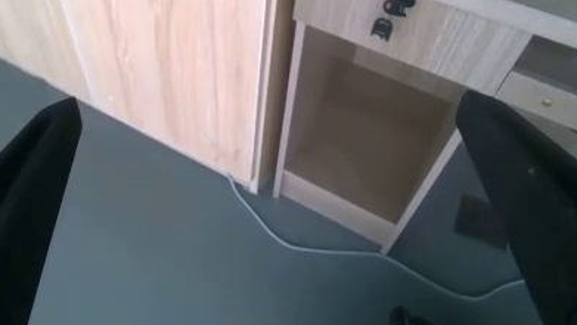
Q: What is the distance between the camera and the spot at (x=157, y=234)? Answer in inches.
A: 42.5 in
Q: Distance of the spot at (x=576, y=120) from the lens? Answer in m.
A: 0.659 m
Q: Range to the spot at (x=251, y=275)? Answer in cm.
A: 106.3 cm
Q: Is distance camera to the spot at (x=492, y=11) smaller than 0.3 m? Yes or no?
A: no
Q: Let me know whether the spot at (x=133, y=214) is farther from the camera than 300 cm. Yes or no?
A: no
